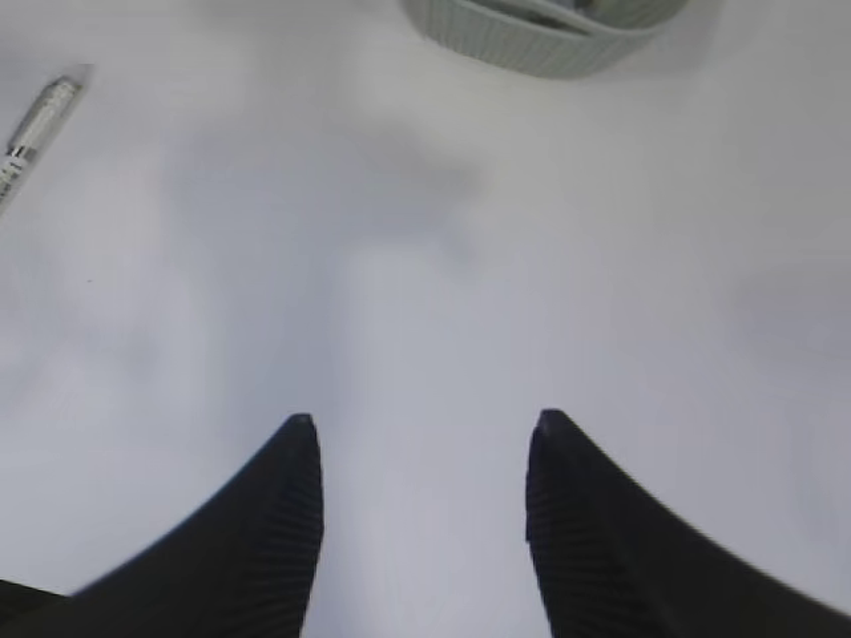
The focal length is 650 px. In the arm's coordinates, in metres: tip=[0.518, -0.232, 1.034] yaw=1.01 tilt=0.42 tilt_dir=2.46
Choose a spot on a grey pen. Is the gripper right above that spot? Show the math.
Grey pen: at (48, 112)
Where the gripper would land: (388, 333)
Error right in the image ~ -0.182 m
Error up in the image ~ 0.121 m
Image right, in the arm's axes = (cos(yaw), sin(yaw)) = (cos(1.01), sin(1.01)) = (0.532, 0.847)
Image up, in the arm's axes = (-sin(yaw), cos(yaw)) = (-0.847, 0.532)
Move = error right * image right + error up * image up = -0.182 * (0.532, 0.847) + 0.121 * (-0.847, 0.532) = (-0.199, -0.090) m
New position = tip + move = (0.518, -0.232) + (-0.199, -0.090) = (0.319, -0.322) m
Distance to move = sqrt((-0.199)**2 + (-0.090)**2) = 0.218 m
Lined up (within 0.02 m)? 0.218 >= 0.02, so no
